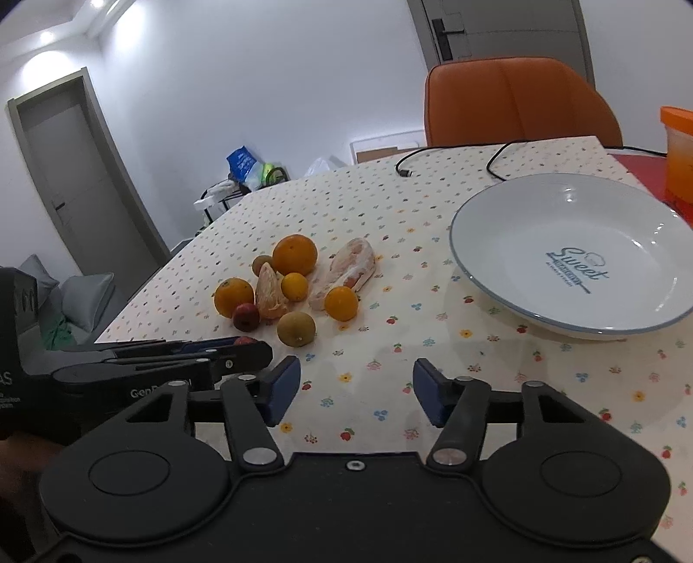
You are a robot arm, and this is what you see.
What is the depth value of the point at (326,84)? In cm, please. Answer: About 153.4 cm
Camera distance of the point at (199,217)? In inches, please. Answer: About 94.6 in
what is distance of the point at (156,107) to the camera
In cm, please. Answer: About 182.2 cm
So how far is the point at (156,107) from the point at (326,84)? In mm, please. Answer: About 1392 mm
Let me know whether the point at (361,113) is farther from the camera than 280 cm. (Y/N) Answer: N
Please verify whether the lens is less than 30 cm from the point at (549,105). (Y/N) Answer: N
